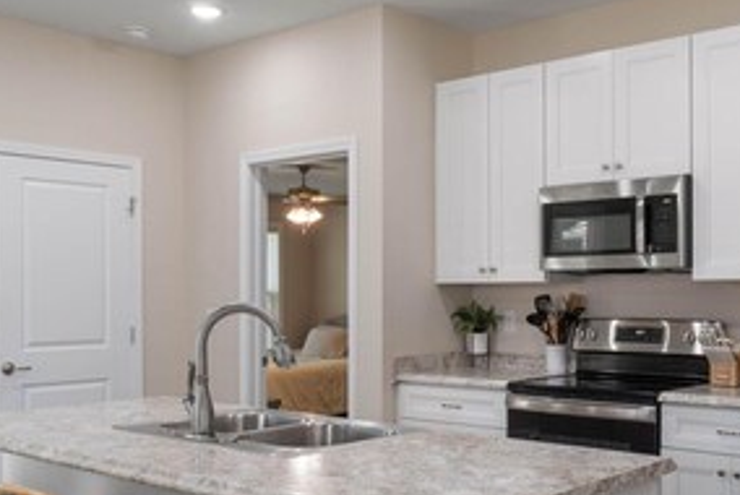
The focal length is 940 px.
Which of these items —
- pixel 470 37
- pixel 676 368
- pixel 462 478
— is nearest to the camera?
pixel 462 478

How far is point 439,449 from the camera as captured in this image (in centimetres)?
241

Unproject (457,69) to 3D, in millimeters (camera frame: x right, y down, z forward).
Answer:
(486, -969, 5137)

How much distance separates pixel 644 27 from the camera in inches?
176

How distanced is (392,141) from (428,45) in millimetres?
622

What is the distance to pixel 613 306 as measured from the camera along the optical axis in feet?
14.7

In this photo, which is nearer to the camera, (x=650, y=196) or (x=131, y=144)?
(x=650, y=196)

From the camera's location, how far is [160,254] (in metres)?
5.77

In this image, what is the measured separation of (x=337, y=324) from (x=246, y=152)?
186 inches

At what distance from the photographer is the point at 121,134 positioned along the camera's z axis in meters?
5.64

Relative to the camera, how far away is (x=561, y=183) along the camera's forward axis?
14.3ft

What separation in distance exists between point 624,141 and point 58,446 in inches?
106

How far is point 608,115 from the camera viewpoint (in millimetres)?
4195

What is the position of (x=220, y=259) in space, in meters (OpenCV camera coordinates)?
(-0.85, 0.07, 5.62)

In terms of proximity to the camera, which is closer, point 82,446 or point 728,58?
point 82,446

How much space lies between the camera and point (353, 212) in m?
4.80

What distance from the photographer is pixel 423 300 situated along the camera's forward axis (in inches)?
191

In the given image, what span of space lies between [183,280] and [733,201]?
3.38 meters

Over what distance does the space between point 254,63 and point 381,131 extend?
3.72 ft

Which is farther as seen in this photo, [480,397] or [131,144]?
[131,144]

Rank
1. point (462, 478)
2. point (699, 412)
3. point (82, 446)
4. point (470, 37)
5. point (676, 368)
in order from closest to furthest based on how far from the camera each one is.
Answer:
point (462, 478) < point (82, 446) < point (699, 412) < point (676, 368) < point (470, 37)

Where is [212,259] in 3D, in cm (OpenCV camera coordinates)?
(-91, 7, 568)

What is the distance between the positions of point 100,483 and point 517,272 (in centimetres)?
229
